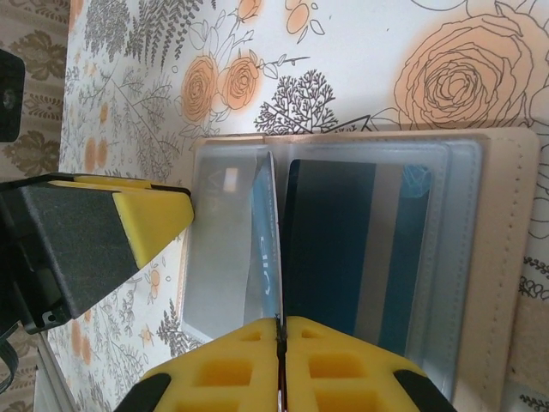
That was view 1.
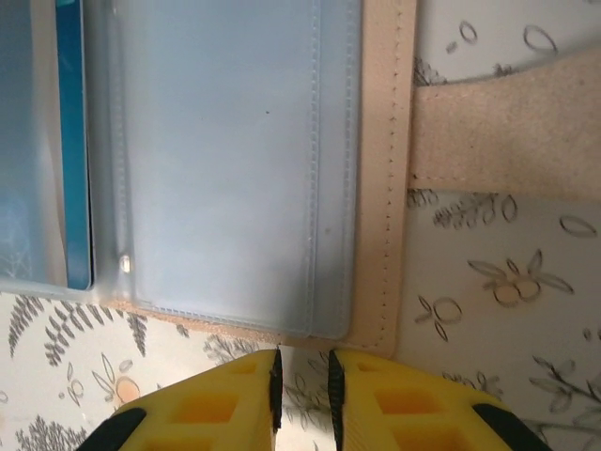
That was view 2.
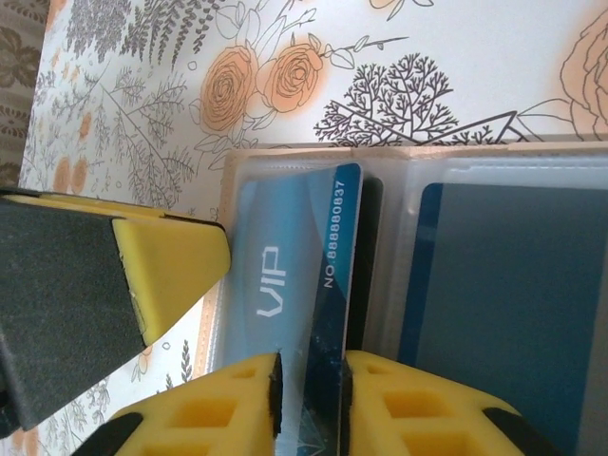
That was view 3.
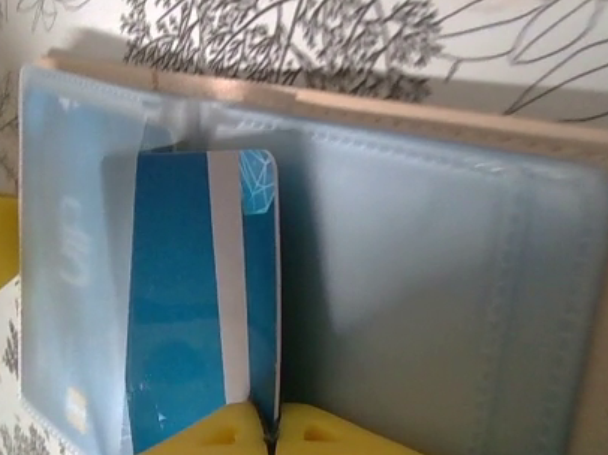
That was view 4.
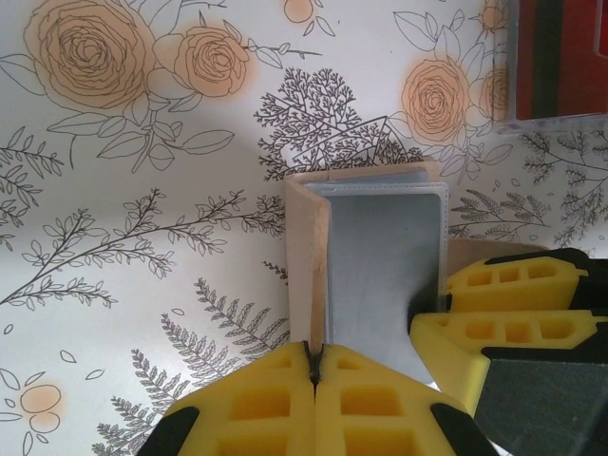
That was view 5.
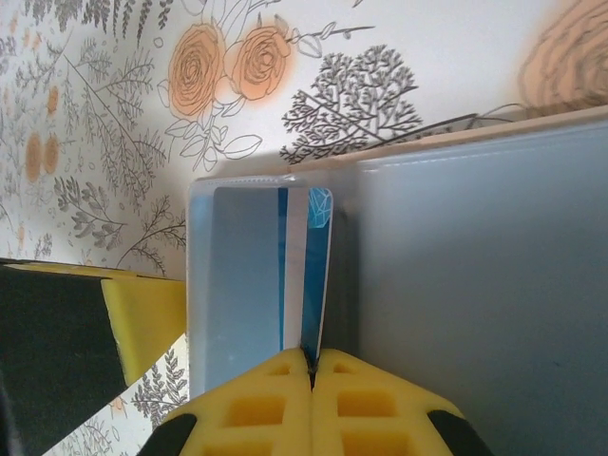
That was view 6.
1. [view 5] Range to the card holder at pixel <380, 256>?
about 153 mm
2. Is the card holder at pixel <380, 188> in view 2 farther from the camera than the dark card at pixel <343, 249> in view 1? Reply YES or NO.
NO
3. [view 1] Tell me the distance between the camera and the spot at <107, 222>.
about 141 mm
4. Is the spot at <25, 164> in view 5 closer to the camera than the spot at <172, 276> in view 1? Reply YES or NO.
YES
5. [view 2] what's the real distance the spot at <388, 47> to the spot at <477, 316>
about 62 mm
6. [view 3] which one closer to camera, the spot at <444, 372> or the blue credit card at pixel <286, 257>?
the spot at <444, 372>
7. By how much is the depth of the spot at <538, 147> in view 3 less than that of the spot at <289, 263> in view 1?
45 mm
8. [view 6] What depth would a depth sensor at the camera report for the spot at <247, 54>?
about 137 mm
